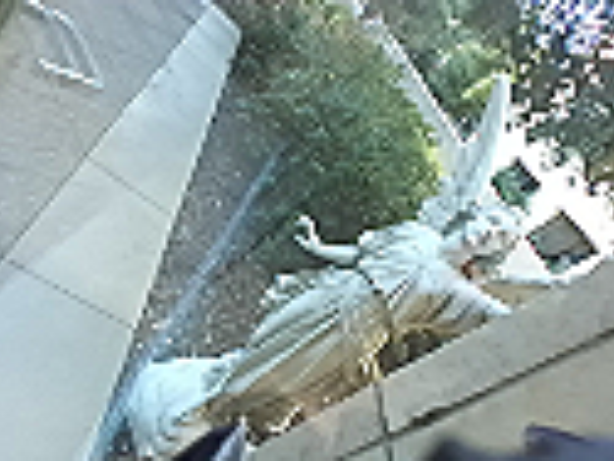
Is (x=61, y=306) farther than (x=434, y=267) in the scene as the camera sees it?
Yes

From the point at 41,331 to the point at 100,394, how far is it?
255mm

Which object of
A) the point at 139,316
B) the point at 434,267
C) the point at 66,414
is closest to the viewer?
the point at 434,267

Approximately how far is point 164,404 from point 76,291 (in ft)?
1.52

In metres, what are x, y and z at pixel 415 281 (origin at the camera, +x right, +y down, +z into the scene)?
(0.257, 0.123, 1.047)

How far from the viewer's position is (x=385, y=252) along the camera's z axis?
1.05 m

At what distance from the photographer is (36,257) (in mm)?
1386

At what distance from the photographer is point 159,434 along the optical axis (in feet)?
4.24

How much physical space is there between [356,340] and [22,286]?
0.98 m

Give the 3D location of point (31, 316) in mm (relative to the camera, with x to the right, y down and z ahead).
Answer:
(-792, 249, 1309)

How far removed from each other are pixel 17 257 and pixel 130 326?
397 millimetres

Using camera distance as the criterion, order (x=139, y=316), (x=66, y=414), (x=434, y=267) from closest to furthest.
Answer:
(x=434, y=267) < (x=66, y=414) < (x=139, y=316)

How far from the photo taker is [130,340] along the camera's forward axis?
58.66 inches

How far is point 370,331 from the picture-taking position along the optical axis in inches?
41.91

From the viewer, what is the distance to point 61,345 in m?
1.34

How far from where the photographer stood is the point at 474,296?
3.434 ft

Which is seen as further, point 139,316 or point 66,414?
point 139,316

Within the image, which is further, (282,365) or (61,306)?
(61,306)

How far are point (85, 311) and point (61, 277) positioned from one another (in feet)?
0.43

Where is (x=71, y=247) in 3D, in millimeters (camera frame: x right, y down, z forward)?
(-777, 57, 1495)

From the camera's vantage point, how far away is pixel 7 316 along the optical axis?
4.108 feet

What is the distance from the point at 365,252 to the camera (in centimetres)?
104.9

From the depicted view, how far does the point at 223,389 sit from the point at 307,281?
375mm
